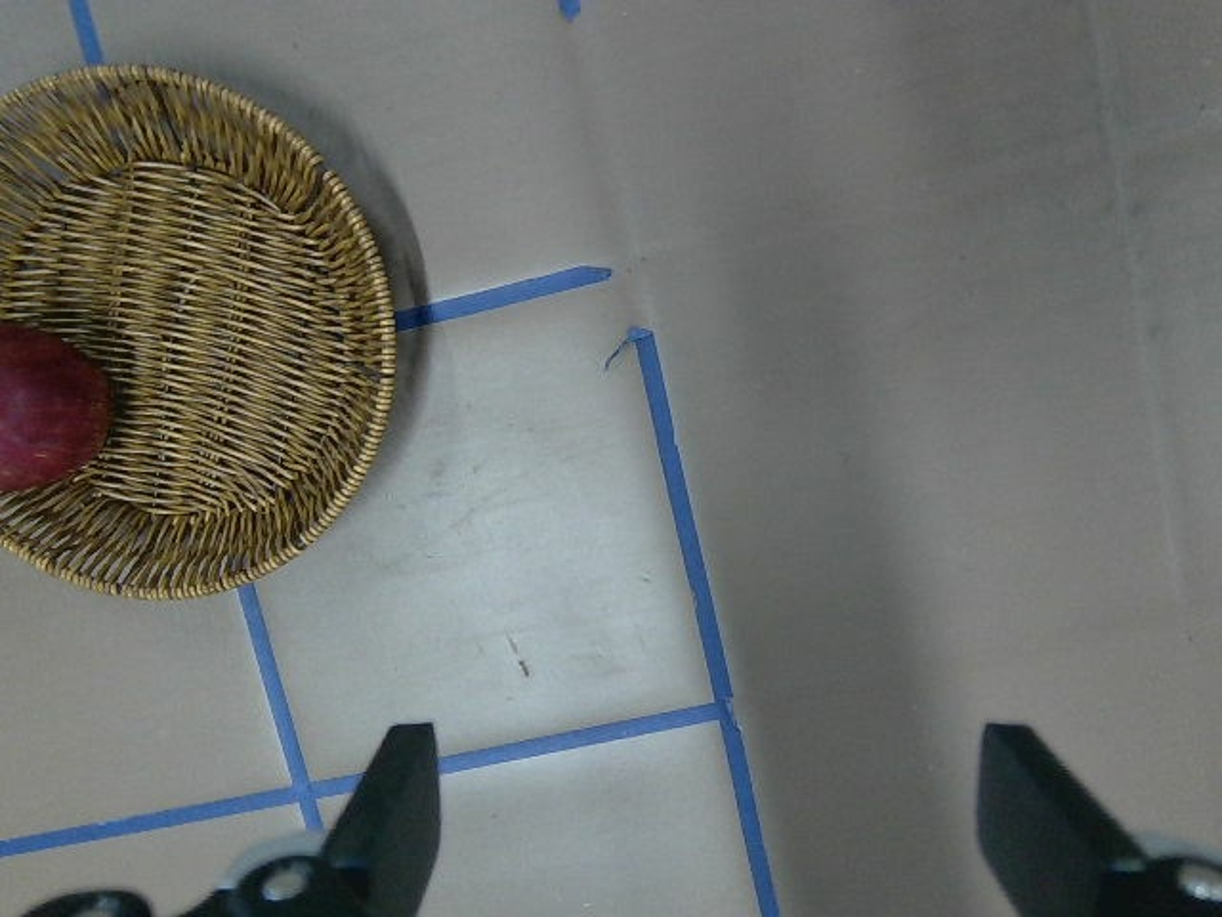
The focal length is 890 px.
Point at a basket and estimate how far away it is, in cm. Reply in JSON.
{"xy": [180, 237], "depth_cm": 44.3}
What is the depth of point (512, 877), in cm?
50.1
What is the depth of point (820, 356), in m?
0.44
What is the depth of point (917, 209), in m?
0.43
